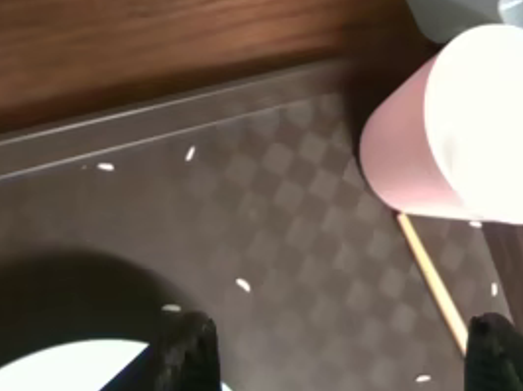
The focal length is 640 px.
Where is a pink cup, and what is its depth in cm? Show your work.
Pixel: (480, 136)
Edge pixels: (472, 218), (486, 26)
Size in pixels = sqrt((486 - 472)**2 + (218 - 26)**2) = 193 px
Actual size ~ 7.2 cm
Depth = focal length * actual size / size in pixels = 640 * 7.2 / 193 = 23.9 cm
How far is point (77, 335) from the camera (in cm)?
24.5
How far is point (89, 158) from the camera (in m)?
0.259
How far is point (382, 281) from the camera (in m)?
0.296
